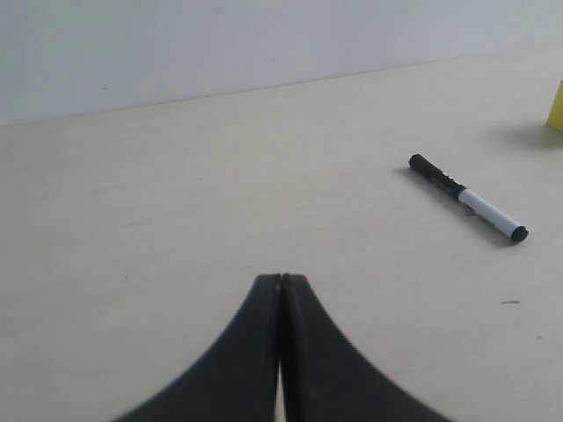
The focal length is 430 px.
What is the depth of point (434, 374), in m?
0.28
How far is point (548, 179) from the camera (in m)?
0.45
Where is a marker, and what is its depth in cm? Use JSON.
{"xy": [503, 223], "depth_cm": 37.8}
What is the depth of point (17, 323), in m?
0.33
